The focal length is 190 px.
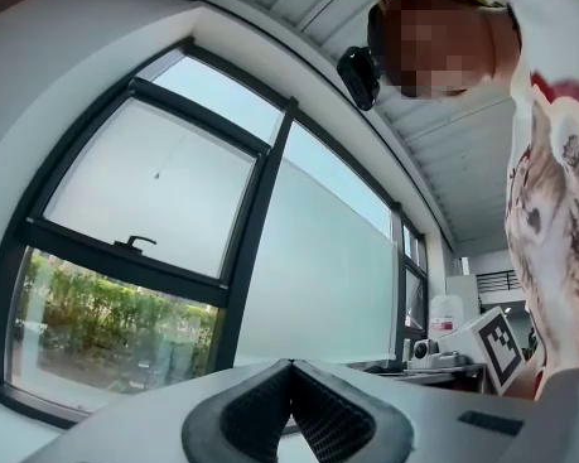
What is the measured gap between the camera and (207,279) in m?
0.73

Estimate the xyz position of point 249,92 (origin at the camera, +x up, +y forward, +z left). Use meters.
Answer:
(1.079, 1.338, 0.306)

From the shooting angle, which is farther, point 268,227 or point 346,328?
point 346,328

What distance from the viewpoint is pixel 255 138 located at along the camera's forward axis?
1118 mm

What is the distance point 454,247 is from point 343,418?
14.511 ft

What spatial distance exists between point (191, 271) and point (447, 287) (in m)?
2.95

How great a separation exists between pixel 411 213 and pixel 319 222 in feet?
6.02

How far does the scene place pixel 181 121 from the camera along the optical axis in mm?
916

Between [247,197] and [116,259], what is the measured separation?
2.145 ft

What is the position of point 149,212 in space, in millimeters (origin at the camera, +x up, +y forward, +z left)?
(98, 708, 585)

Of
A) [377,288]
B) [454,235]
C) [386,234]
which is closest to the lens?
[377,288]

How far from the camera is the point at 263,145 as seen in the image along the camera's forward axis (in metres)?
1.13

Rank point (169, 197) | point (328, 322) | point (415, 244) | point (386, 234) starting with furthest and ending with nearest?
point (415, 244)
point (386, 234)
point (328, 322)
point (169, 197)

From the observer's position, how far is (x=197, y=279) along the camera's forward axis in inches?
27.91

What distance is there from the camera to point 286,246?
111.3 centimetres

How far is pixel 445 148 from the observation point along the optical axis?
5.831ft

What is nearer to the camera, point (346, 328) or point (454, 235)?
point (346, 328)

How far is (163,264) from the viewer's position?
2.151 ft

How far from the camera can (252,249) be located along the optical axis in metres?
0.87

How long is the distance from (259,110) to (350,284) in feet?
4.84

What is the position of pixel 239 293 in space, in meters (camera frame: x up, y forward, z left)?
(-0.259, 0.763, 0.217)

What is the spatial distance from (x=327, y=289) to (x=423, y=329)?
6.386 feet

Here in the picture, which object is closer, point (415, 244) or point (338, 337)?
point (338, 337)
